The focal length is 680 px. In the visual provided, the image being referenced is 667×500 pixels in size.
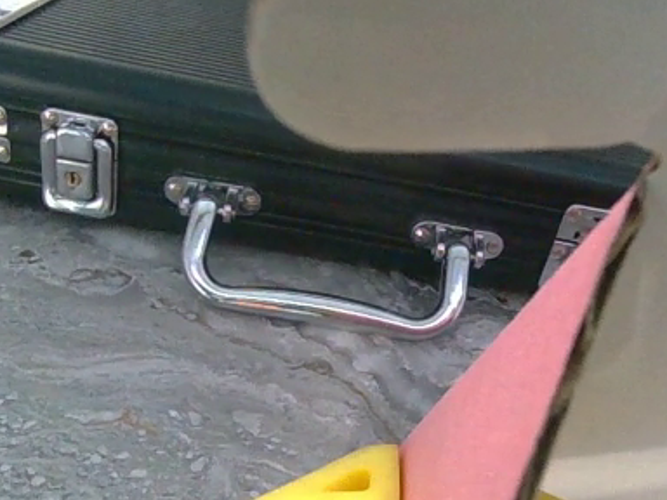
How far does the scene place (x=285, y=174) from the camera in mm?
256

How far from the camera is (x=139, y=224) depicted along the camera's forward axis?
0.276 m

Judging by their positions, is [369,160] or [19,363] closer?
[19,363]

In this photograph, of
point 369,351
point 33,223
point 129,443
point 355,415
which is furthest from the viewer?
point 33,223

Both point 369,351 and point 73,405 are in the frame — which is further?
point 369,351

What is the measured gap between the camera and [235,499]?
0.187m

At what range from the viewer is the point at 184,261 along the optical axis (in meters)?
0.247

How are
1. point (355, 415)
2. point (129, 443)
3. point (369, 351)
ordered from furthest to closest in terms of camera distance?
point (369, 351) > point (355, 415) > point (129, 443)

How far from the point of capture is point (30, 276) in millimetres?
251

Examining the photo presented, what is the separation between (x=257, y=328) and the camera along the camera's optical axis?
9.69 inches

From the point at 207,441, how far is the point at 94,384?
1.60 inches

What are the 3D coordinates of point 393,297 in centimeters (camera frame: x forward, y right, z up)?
(27.3, 2.4, -1.9)

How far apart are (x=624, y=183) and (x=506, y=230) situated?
0.048 m

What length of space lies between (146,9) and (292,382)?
19.2cm

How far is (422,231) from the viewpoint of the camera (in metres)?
0.261

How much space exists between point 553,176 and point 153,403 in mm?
160

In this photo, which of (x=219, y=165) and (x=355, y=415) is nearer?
(x=355, y=415)

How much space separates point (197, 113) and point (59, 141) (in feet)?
0.161

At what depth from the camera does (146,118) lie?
0.249 m

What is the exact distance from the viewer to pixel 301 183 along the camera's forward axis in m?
0.257

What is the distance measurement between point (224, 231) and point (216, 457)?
10.2 cm

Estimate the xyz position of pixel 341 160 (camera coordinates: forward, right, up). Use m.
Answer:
(0.252, 0.003, 0.033)

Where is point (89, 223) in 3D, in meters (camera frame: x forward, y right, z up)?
(0.282, -0.098, 0.011)
